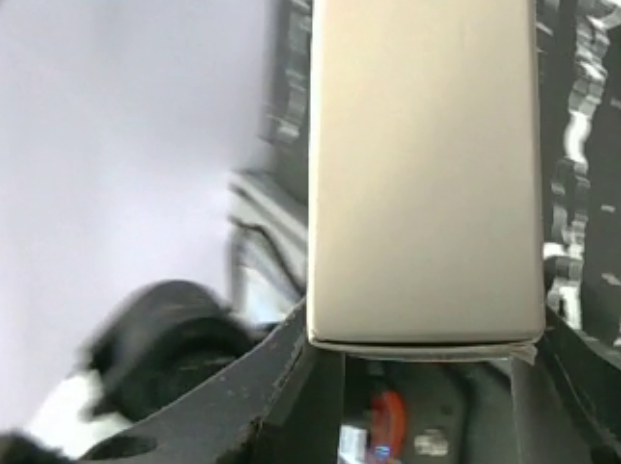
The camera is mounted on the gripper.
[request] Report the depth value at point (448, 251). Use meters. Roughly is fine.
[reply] 0.10 meters
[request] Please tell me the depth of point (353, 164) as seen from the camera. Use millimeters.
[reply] 109 millimeters
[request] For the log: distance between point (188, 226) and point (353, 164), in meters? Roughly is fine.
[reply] 0.62 meters
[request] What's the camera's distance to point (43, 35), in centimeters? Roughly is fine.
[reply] 63 centimeters
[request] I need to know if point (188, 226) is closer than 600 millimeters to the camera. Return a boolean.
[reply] false
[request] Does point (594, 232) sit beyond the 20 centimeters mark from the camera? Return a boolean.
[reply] true
